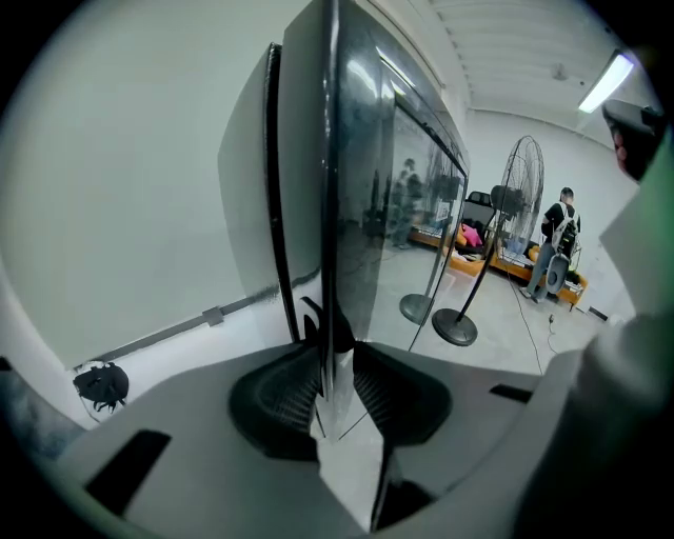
[request] If I'm looking through this camera, how far away is the spot at pixel (449, 303)? (Unit: meters) Just the number.
[reply] 1.32
[request] Verify: the spot at pixel (462, 354) has smaller depth from the camera than the spot at pixel (450, 307).
[reply] yes
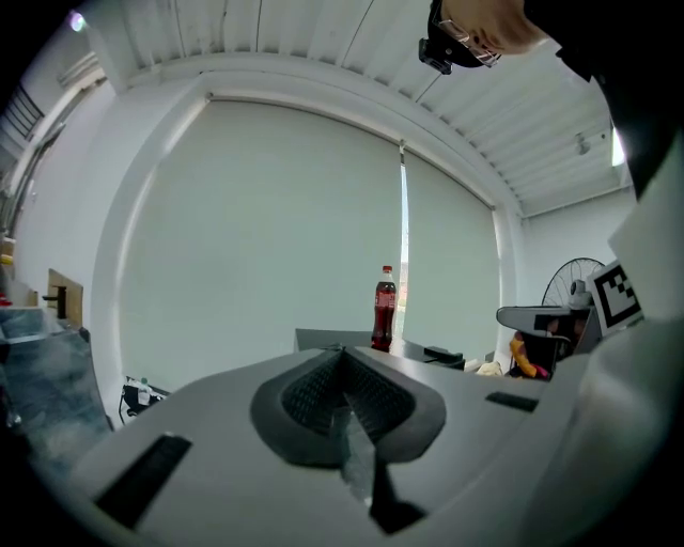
[request] If I'm looking through this camera, how far away is the bottle seen at (384, 310)? (Unit: meters) Just the number.
[reply] 0.44
[request] Verify: the spot at pixel (337, 150) has smaller depth from the camera than the spot at pixel (457, 236).
[reply] yes
